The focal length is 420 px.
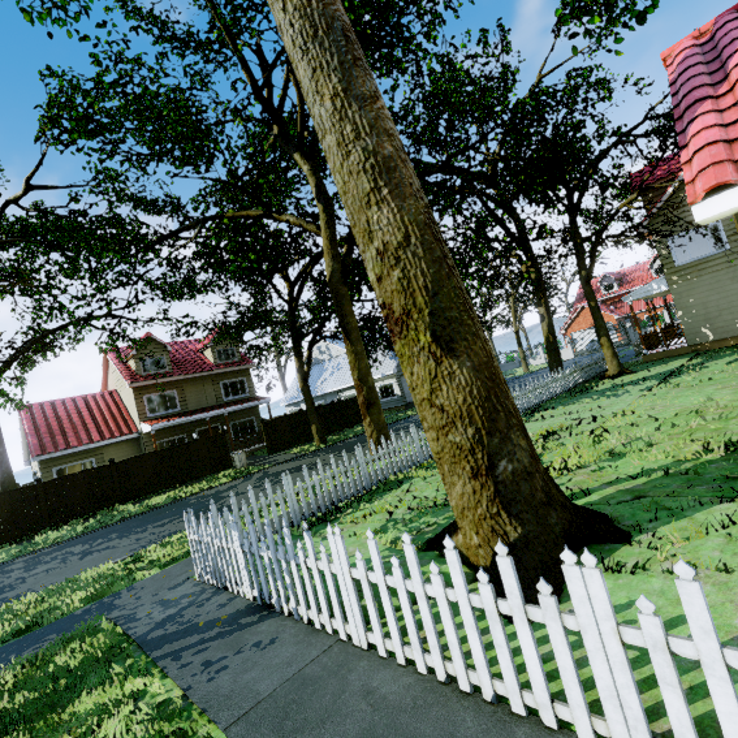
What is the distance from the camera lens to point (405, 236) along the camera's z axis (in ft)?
15.3

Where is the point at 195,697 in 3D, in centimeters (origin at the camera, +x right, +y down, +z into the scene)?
(-158, 297, 393)

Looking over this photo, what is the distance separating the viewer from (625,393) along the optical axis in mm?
13154

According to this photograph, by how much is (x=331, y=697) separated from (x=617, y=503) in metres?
4.01

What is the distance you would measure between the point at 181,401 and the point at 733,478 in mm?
28335

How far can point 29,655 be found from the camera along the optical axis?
6.06 meters

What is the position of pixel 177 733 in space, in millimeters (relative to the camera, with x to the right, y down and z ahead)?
(-1535, 2911, 3472)

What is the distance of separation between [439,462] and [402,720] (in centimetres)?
229

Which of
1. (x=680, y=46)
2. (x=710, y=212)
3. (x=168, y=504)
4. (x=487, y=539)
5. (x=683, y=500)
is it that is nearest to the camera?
(x=487, y=539)

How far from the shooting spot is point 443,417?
14.9ft

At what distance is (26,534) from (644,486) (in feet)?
74.1

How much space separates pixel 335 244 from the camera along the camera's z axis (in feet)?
46.7

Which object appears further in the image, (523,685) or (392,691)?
(392,691)

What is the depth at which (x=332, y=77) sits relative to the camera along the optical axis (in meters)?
4.88

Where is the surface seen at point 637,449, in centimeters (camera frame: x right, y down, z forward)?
(431, 128, 675)

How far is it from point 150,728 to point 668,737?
386 centimetres

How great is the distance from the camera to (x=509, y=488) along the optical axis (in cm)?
436

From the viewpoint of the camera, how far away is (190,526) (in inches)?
276

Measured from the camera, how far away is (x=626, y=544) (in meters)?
4.33

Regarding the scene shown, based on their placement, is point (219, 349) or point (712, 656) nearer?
point (712, 656)

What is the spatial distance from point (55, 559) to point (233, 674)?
38.4 ft

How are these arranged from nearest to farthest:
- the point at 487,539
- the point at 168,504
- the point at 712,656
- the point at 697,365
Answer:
1. the point at 712,656
2. the point at 487,539
3. the point at 697,365
4. the point at 168,504

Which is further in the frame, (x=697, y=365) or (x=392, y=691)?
(x=697, y=365)
